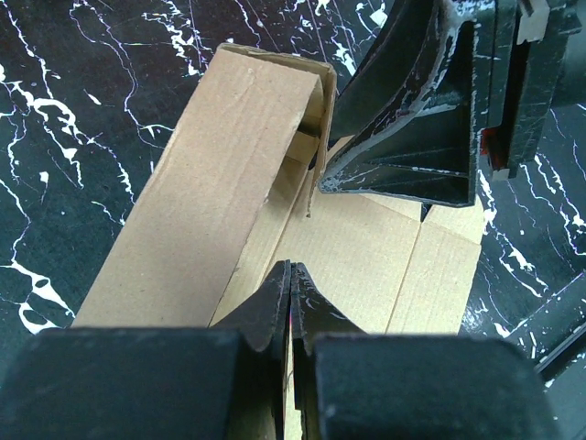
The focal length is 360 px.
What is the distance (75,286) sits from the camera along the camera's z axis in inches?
8.44

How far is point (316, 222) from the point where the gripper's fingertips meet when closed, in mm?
92

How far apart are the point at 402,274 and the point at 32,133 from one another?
258mm

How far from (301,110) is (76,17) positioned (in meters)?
0.20

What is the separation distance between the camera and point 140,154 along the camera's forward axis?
0.23 metres

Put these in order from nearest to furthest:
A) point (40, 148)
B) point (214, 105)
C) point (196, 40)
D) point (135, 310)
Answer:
point (135, 310) < point (214, 105) < point (40, 148) < point (196, 40)

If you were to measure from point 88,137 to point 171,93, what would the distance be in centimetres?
6.1

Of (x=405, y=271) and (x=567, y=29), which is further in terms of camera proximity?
(x=405, y=271)

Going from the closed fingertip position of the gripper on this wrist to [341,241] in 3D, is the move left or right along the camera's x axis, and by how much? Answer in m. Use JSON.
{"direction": "right", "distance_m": 0.033}

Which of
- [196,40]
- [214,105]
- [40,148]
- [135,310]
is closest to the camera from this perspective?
[135,310]

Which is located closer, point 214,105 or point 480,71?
point 480,71

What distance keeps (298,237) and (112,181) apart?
0.410ft

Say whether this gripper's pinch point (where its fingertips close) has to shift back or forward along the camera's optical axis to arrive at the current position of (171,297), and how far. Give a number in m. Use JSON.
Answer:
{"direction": "back", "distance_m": 0.018}

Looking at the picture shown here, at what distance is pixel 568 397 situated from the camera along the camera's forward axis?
0.26 metres

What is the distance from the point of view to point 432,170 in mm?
163

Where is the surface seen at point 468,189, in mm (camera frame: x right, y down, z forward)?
(81, -16, 165)

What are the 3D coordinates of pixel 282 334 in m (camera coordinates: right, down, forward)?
(-0.003, 0.024, 0.077)

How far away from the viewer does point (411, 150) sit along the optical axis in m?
0.16

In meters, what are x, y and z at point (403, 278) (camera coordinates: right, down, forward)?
(0.074, 0.037, 0.243)

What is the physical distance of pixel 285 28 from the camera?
0.27 meters

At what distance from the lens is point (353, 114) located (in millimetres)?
209

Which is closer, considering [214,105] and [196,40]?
[214,105]

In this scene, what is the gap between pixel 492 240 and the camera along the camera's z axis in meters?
0.27

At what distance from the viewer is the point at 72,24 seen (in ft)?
0.79

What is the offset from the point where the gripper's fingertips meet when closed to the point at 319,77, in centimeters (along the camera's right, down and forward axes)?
(1.3, -8.2, 0.4)

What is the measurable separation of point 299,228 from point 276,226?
16 mm

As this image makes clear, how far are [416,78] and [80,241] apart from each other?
0.21m
